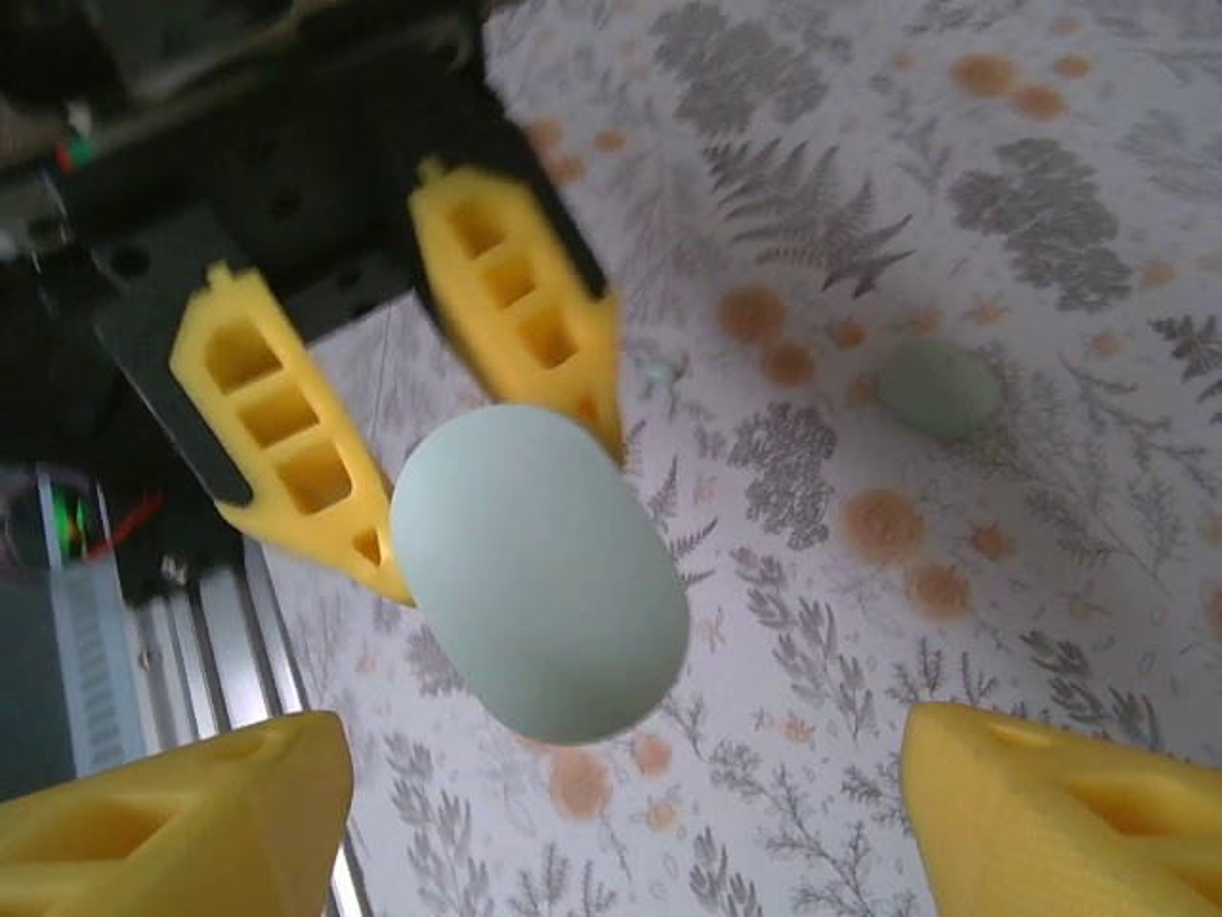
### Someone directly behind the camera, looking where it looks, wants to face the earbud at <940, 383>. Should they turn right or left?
right

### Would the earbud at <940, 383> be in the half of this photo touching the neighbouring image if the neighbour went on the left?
no

